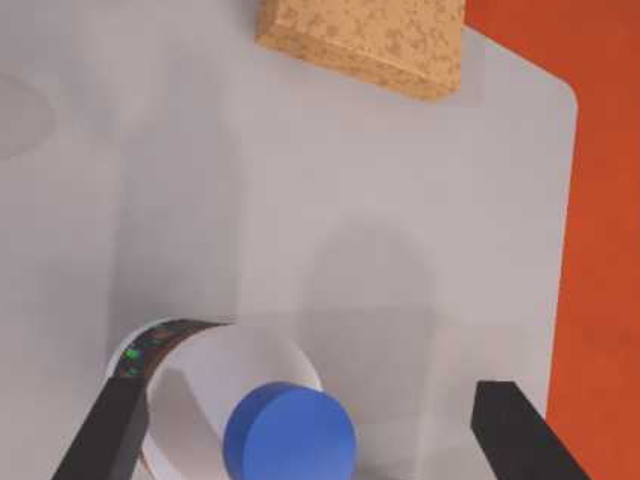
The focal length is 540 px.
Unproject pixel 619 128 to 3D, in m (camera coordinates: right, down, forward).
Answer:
(0.210, -0.079, 0.408)

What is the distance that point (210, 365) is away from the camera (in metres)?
0.146

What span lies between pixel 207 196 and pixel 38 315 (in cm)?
8.7

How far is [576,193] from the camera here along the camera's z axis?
378 millimetres

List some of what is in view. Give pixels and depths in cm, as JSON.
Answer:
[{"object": "bottle", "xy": [236, 418], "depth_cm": 13.0}]

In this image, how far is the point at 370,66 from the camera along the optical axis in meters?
0.278

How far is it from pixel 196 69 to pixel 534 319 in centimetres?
24.4

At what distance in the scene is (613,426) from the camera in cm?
37.2

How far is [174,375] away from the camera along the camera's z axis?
0.147 m

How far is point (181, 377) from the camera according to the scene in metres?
0.146

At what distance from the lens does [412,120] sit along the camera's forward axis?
31.1 centimetres

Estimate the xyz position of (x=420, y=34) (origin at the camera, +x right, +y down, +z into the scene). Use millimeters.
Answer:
(51, -106, 286)

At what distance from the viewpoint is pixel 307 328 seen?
0.867ft
